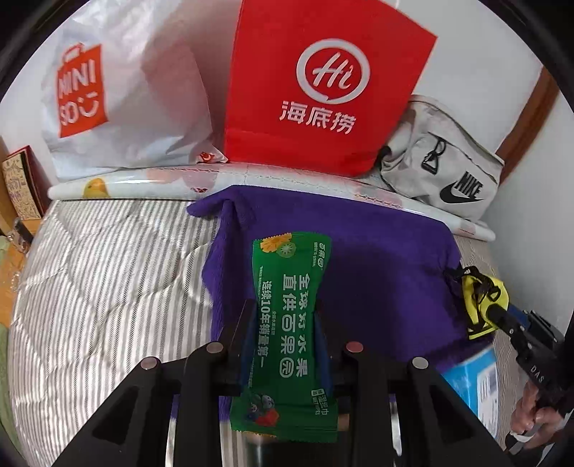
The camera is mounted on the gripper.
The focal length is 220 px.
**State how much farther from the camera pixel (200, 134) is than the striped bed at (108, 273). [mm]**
66mm

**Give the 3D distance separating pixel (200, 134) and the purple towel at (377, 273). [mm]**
276mm

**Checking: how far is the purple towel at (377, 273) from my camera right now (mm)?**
241mm

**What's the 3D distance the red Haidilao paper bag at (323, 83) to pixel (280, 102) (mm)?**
57mm

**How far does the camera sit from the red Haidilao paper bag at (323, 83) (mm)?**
196mm

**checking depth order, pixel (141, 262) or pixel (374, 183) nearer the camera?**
pixel (141, 262)

